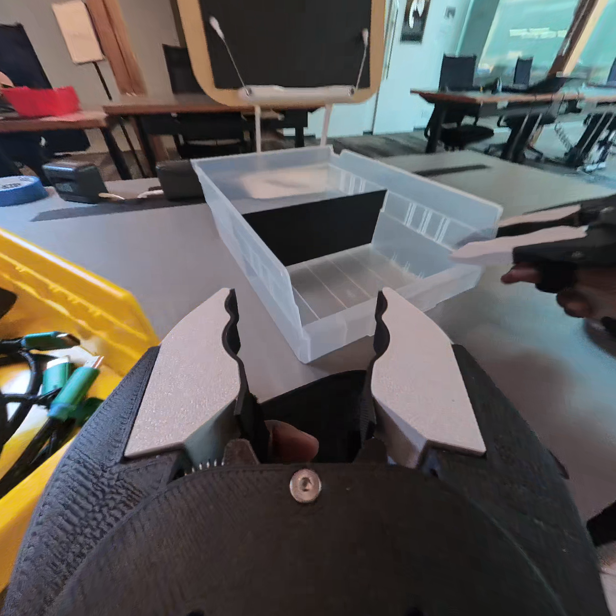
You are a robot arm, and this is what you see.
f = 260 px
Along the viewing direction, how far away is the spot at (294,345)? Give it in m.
It's about 0.221 m away.
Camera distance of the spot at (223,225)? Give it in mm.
Estimated at 304 mm.
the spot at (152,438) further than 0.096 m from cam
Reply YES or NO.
NO.
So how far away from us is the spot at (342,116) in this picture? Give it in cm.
That's 436.7 cm.
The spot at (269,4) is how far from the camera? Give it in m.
About 0.391 m from the camera.
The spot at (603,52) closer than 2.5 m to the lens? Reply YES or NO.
NO.
